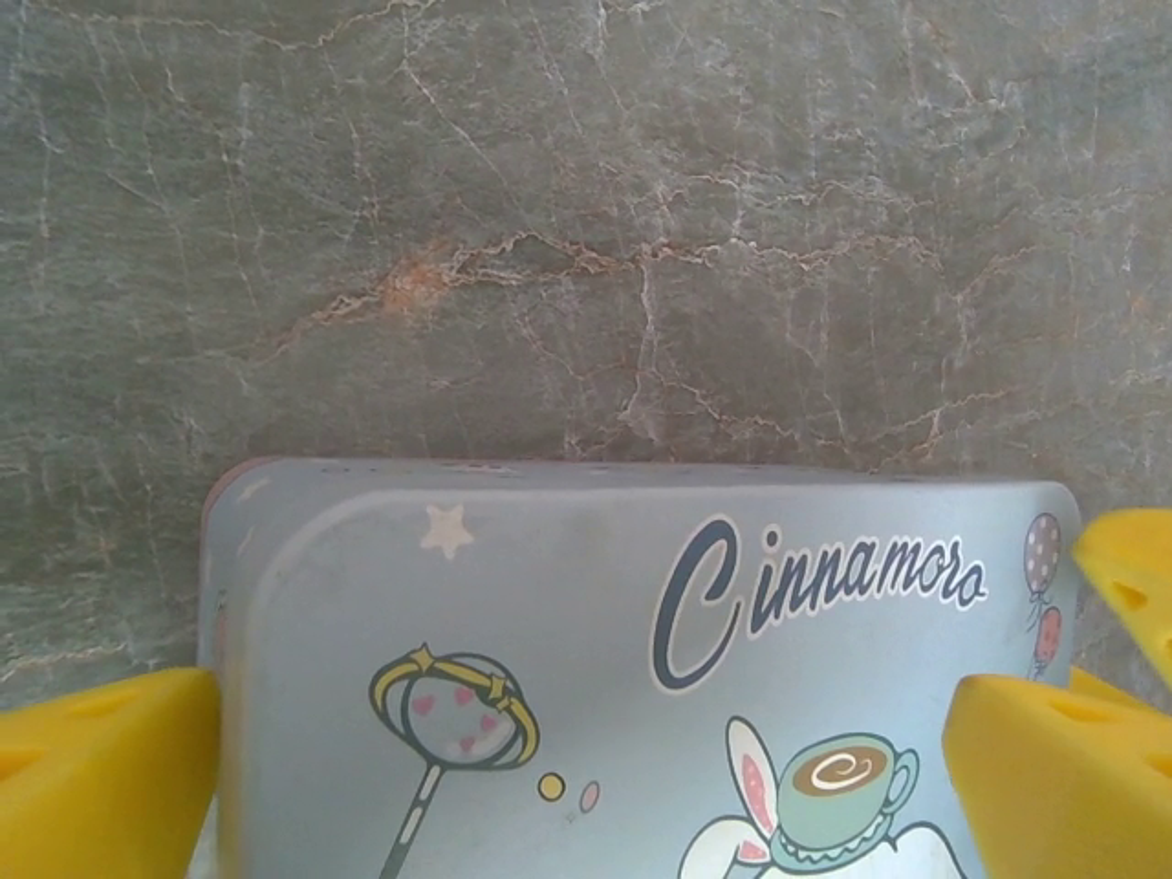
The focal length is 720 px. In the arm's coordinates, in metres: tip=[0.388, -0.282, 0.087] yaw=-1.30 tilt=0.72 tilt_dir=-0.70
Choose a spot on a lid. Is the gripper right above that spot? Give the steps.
Lid: pixel (605, 623)
Where the gripper would land: (586, 707)
Gap right in the picture ≈ 0.000 m
Gap up in the picture ≈ 0.012 m
Picture right, in the arm's axes = (cos(yaw), sin(yaw)) = (cos(-1.30), sin(-1.30)) = (0.267, -0.964)
Picture up, in the arm's axes = (-sin(yaw), cos(yaw)) = (0.964, 0.267)
Move = gap right × picture right + gap up × picture up = 0.000 × (0.267, -0.964) + 0.012 × (0.964, 0.267) = (0.012, 0.003) m
Target = tip + move = (0.388, -0.282) + (0.012, 0.003) = (0.400, -0.279) m
Length of the move = √(0.012² + 0.003²) = 0.012 m
Lined up (within 0.02 m)? 0.012 < 0.02, so yes
